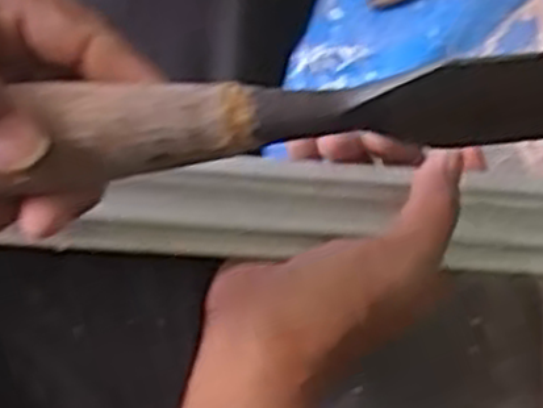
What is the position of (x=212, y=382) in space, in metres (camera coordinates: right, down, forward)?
(-0.024, 0.072, 0.403)

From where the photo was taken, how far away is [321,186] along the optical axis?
445 mm

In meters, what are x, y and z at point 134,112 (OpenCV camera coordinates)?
(-0.044, -0.030, 0.318)

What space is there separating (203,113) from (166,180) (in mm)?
129

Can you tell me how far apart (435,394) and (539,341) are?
0.099m

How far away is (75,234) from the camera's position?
1.375 feet

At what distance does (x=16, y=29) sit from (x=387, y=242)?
16.4cm

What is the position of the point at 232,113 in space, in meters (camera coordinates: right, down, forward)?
(-0.013, -0.029, 0.319)

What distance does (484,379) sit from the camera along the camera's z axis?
2.676 ft

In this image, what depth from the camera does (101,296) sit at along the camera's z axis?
0.450 m

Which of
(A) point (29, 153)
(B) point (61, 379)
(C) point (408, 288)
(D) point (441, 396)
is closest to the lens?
(A) point (29, 153)

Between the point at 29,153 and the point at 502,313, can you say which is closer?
the point at 29,153

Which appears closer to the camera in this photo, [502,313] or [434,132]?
[434,132]

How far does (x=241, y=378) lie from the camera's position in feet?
1.301

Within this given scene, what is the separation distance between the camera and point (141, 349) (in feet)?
1.463

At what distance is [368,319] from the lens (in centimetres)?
39.4

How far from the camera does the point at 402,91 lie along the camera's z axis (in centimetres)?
31.3

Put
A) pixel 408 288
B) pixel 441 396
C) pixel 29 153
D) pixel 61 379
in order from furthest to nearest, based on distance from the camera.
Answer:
1. pixel 441 396
2. pixel 61 379
3. pixel 408 288
4. pixel 29 153

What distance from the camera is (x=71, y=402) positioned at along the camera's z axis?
0.438 m

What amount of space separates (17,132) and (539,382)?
597mm

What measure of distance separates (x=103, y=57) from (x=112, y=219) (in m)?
0.103

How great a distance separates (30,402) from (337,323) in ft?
0.467

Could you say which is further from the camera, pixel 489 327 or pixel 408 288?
pixel 489 327
